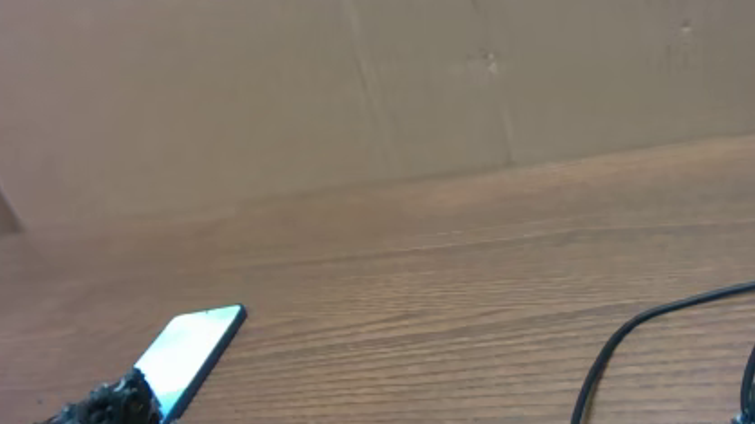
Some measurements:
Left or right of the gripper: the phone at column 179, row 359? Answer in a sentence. With the gripper as reference, the phone at column 179, row 359 sits to the left.
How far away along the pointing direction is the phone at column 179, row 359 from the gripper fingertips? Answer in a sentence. The forward offset of the phone at column 179, row 359 from the gripper's fingertips along the gripper's axis is 29.7 cm.
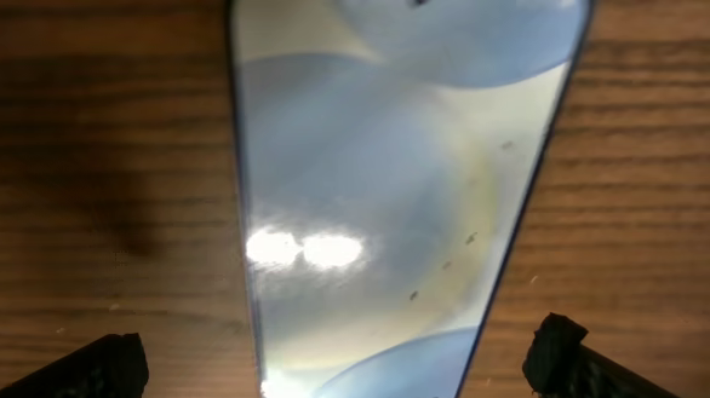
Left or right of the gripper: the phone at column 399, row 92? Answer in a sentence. With the gripper as reference, the phone at column 399, row 92 sits to the right.
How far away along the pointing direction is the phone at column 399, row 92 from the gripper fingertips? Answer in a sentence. The forward offset of the phone at column 399, row 92 from the gripper's fingertips along the gripper's axis is 2.1 cm.
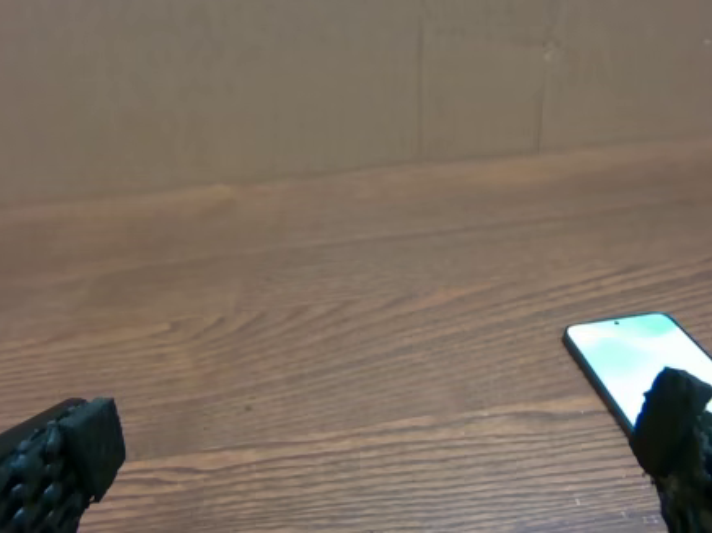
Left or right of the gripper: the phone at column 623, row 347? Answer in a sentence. With the gripper as reference, the phone at column 623, row 347 sits to the right.
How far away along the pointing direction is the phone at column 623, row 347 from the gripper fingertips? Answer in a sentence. The forward offset of the phone at column 623, row 347 from the gripper's fingertips along the gripper's axis is 20.1 cm.
